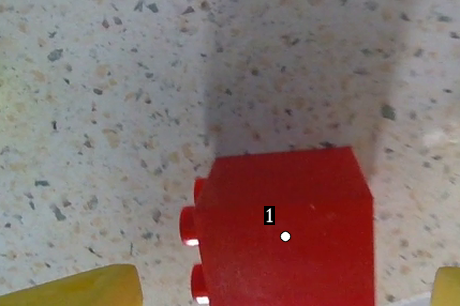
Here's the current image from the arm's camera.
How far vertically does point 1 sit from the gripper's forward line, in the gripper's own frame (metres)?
Up by 0.012 metres
